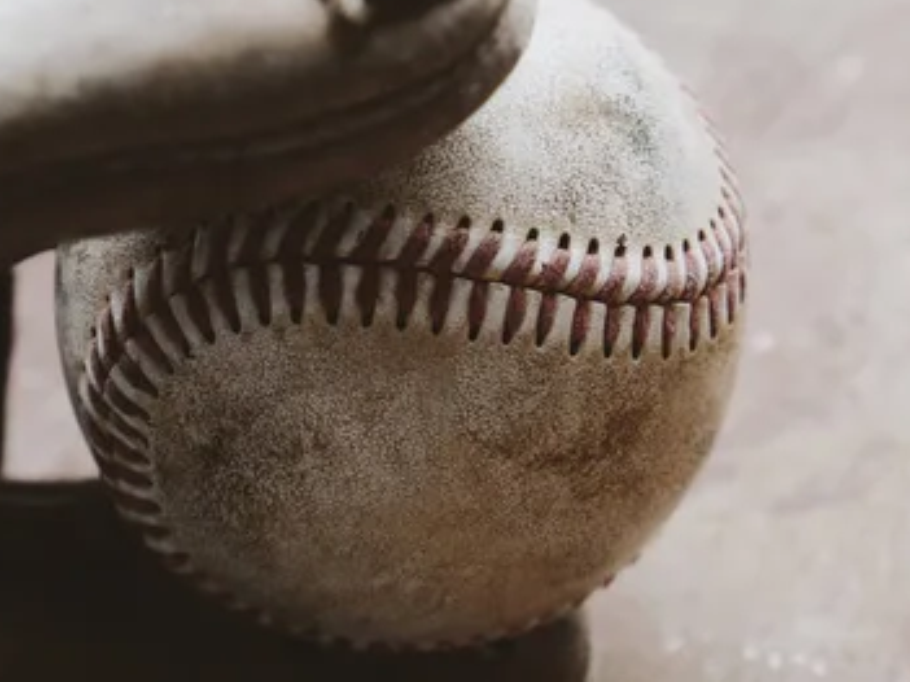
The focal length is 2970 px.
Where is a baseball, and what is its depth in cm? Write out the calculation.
Location: (431, 359)
Edges: (130, 519), (737, 198)
Span in pixels = sqrt((737 - 130)^2 + (519 - 198)^2) = 687 px
Actual span: about 7.3 cm
Distance = focal length * actual span / span in pixels = 2970 * 7.3 / 687 = 31.6 cm
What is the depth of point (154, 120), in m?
0.282
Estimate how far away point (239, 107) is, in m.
0.282
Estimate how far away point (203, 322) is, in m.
0.309
